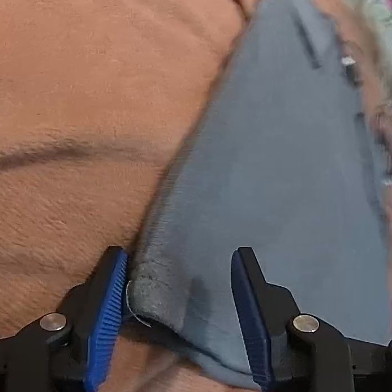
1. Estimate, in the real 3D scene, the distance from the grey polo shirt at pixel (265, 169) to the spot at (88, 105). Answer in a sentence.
As the crow flies, the grey polo shirt at pixel (265, 169) to the spot at (88, 105) is 5.1 inches.
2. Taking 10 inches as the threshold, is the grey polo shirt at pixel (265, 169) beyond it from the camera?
nope
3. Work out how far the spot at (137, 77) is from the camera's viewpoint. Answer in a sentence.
The spot at (137, 77) appears at a camera distance of 5.8 inches.
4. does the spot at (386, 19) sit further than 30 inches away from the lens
yep
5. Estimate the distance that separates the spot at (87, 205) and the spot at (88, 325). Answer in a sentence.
Measured in 3D, the distance from the spot at (87, 205) to the spot at (88, 325) is 1.9 inches.
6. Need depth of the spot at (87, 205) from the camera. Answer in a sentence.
The distance from the camera to the spot at (87, 205) is 4.6 inches.
